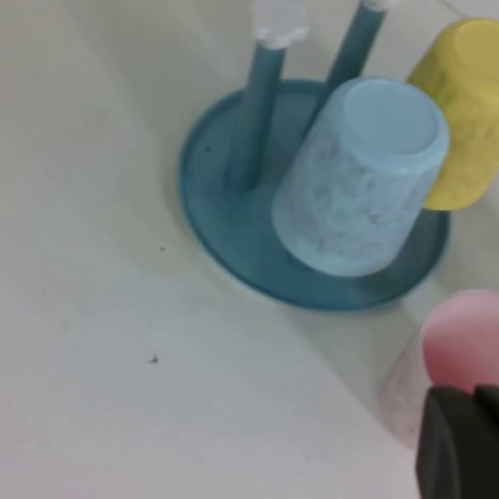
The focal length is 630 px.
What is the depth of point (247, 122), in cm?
37.9
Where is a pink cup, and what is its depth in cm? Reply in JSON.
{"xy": [482, 337], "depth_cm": 34.9}
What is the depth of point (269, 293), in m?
0.399
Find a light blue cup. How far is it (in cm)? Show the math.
Position in the image: (352, 191)
Opposite edges: (314, 268), (406, 84)
Size in the image = √((406 − 314)² + (268 − 84)²) = 206 px
Physical size ≈ 10.6 cm
Distance from the camera = focal length × physical size ÷ size in the image = 630 × 10.6 ÷ 206 = 32.4 cm
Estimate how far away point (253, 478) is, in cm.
35.0
